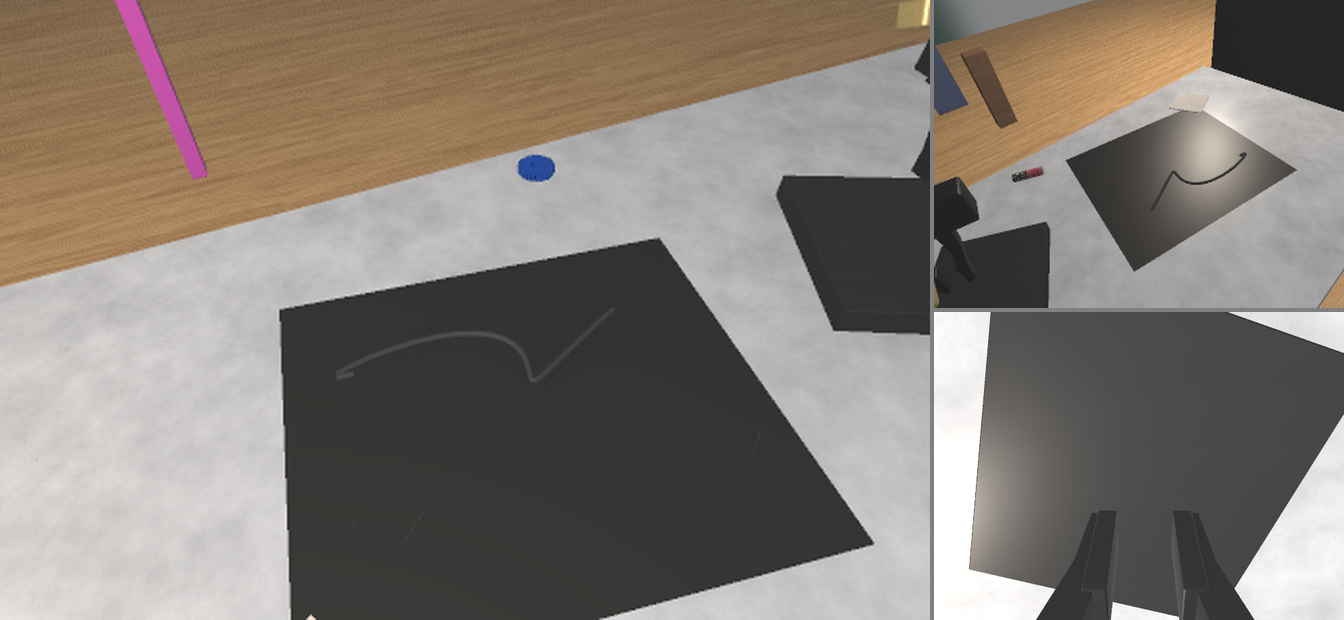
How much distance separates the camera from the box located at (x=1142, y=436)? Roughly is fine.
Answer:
18 cm.
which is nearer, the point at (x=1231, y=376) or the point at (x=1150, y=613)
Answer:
The point at (x=1231, y=376).
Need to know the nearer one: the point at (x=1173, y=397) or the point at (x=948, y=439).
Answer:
The point at (x=1173, y=397).
